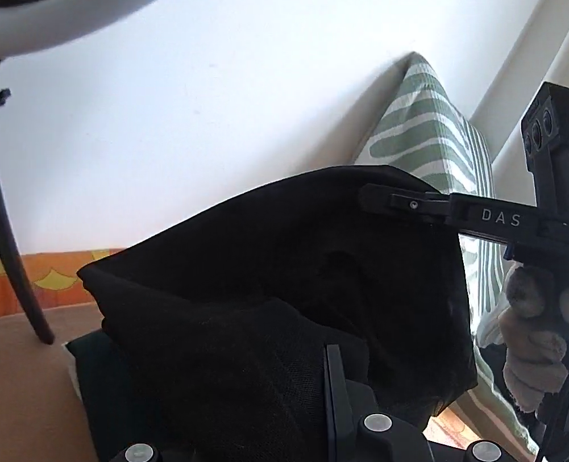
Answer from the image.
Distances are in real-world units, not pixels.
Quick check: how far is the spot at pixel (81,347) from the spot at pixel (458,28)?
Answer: Around 807 mm
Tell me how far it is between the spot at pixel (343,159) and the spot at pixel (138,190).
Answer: Around 375 mm
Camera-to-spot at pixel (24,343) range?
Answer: Around 222 mm
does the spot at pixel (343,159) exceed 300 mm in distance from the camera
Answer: Yes
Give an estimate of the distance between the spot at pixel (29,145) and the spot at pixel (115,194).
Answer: Around 124 mm
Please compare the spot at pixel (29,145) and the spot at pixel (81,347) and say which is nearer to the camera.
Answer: The spot at pixel (81,347)
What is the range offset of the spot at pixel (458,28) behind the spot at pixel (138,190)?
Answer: Around 193 mm
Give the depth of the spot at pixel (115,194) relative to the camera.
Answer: Around 367 mm
